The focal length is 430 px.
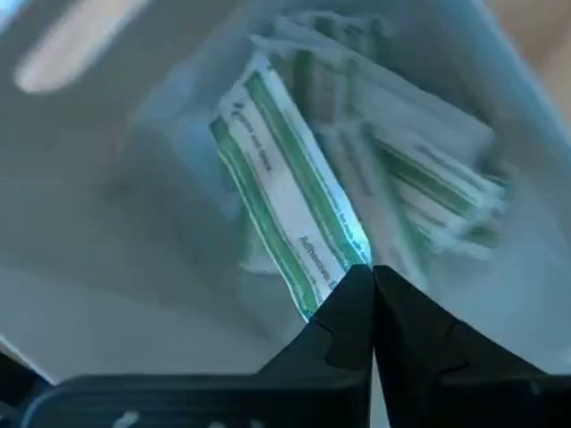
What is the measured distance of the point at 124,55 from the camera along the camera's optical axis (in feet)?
0.55

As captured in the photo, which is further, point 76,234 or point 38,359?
point 76,234

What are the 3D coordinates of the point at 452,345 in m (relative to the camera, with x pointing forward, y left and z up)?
(0.063, -0.026, -0.020)

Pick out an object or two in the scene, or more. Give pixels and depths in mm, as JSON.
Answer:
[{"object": "green-white strip", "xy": [288, 198], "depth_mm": 128}]

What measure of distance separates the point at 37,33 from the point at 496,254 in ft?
0.55

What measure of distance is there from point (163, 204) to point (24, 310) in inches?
2.75

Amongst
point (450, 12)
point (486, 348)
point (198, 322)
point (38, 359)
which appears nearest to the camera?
point (486, 348)

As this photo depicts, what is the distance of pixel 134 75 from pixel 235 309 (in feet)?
0.33

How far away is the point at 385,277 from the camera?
9.5 centimetres

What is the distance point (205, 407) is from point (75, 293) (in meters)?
0.11

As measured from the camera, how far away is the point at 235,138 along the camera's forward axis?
5.78 inches

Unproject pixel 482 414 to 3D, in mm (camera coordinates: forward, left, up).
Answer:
(44, -22, -22)

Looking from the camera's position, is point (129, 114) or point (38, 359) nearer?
point (38, 359)

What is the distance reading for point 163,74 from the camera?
0.17 metres

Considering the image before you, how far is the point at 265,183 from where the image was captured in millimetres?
135

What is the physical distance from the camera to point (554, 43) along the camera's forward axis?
0.15 m

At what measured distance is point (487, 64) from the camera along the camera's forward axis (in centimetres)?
14.6

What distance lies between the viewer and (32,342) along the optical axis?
0.386ft
